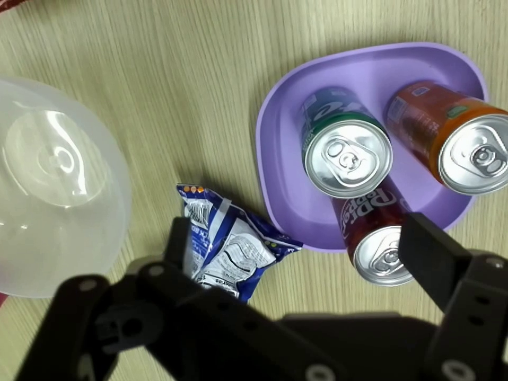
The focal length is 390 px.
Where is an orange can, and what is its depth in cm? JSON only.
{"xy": [458, 135], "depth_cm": 24.2}
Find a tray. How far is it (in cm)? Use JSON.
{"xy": [281, 179], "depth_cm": 37.9}
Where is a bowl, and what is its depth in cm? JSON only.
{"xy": [61, 249], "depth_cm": 39.5}
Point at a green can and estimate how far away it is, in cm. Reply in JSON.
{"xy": [347, 142], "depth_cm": 25.5}
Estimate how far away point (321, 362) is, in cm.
7.3
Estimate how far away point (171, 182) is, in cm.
39.3
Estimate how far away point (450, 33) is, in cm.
30.9
